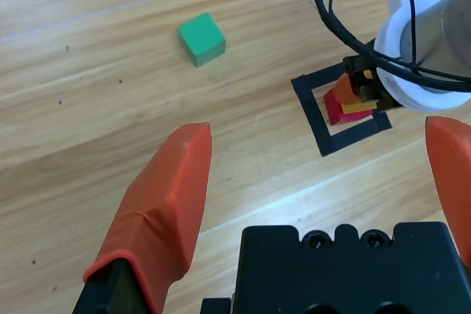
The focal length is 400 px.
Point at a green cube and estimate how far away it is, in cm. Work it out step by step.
Location: (201, 36)
Endpoints: (192, 20), (213, 58)
Size in pixels = sqrt((213 - 192)^2 + (58 - 20)^2) = 43 px
True size: about 4.8 cm
Distance = focal length * true size / size in pixels = 400 * 4.8 / 43 = 44.7 cm
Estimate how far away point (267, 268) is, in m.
0.07
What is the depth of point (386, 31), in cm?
32.0
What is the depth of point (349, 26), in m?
0.53
